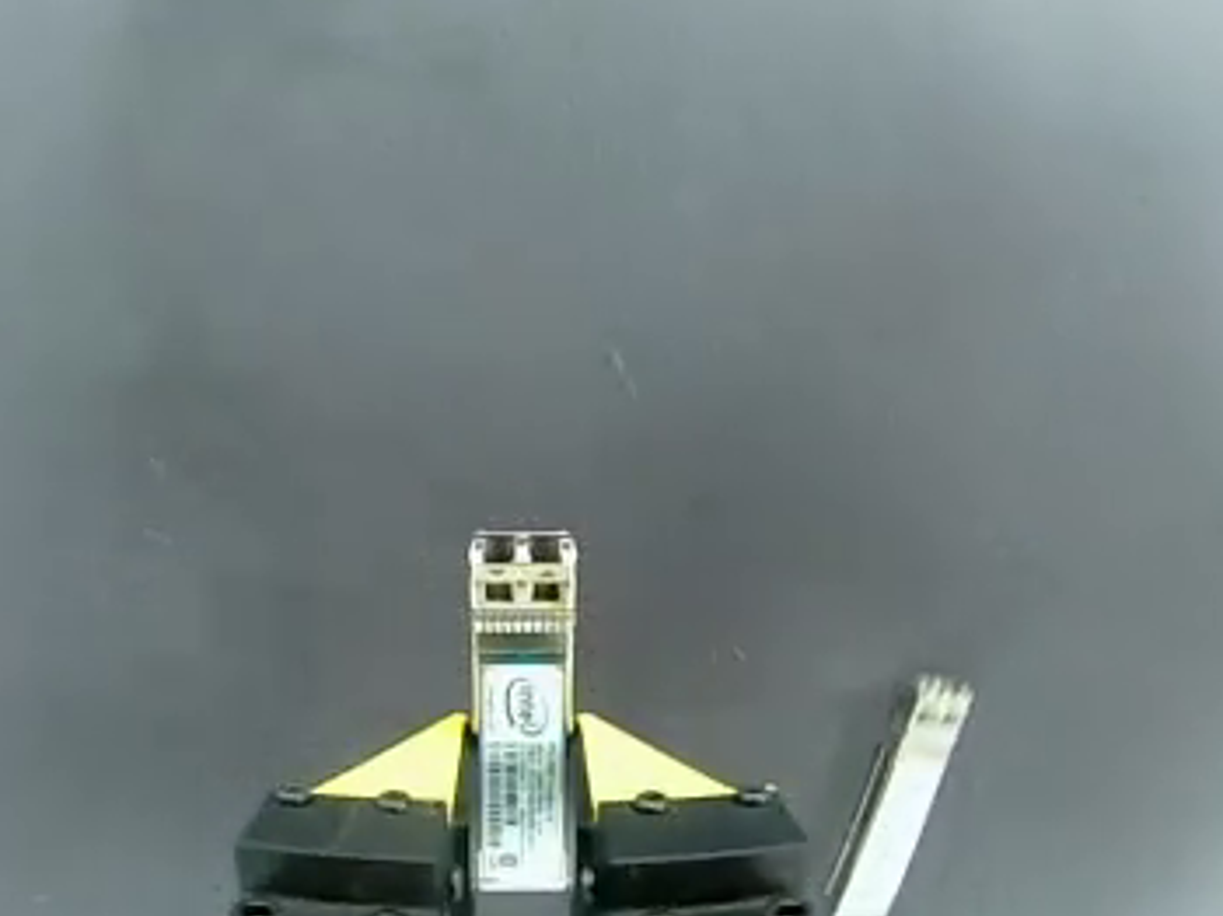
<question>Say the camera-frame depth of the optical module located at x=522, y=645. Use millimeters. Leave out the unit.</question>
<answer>103</answer>
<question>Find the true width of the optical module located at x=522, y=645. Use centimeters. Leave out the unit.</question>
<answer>1.6</answer>
